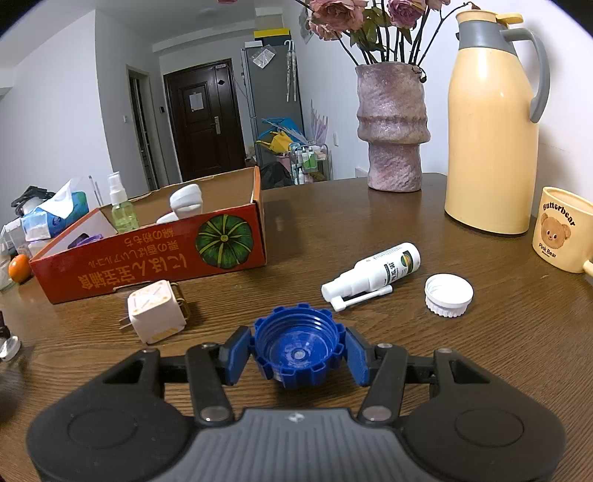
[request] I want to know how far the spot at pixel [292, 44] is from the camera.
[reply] 222.1 cm
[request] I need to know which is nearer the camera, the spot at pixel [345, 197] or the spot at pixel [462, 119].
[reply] the spot at pixel [462, 119]
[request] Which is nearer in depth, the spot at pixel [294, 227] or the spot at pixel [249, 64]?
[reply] the spot at pixel [294, 227]
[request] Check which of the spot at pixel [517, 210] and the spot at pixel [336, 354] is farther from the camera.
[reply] the spot at pixel [517, 210]
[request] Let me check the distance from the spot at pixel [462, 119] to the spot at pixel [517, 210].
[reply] 13.9 cm
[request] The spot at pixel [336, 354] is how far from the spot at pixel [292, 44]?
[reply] 318.8 cm
